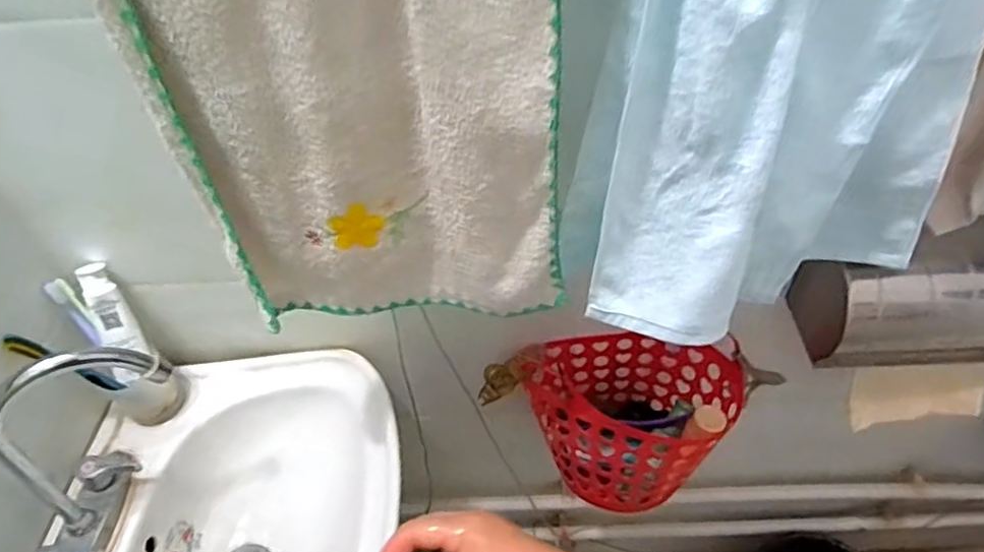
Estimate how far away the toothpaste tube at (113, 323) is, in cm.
73.9
